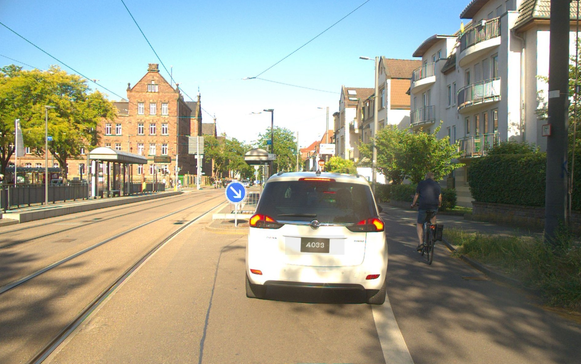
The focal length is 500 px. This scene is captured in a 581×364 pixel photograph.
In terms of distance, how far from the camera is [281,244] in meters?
5.89

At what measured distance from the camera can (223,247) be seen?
37.3 ft

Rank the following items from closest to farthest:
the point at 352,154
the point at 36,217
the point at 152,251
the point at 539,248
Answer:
the point at 539,248 < the point at 152,251 < the point at 36,217 < the point at 352,154

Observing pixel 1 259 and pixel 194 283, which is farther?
pixel 1 259

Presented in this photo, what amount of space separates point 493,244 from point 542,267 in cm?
244

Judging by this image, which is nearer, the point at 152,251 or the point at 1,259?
the point at 1,259

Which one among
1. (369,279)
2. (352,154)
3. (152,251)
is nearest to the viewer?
(369,279)

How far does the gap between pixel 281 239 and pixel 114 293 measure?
2633 mm

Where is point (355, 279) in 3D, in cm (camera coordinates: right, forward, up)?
(75, 573, -107)

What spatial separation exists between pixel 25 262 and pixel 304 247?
6159mm

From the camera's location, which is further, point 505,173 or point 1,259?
point 505,173

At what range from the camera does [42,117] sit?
5148 centimetres

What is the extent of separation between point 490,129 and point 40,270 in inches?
951

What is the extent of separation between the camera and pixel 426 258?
34.0 feet

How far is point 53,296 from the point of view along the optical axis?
668 centimetres

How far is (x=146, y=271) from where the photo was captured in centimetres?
843

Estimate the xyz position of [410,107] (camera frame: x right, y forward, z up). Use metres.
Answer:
(9.95, 41.07, 5.84)

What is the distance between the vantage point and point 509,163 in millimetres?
16416

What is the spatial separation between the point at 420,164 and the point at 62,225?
750 inches

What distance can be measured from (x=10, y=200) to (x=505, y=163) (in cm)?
1697

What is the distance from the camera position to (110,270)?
8.62 m

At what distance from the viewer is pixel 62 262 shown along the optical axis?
9.30m

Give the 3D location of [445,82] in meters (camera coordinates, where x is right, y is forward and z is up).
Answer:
(10.74, 34.44, 6.59)
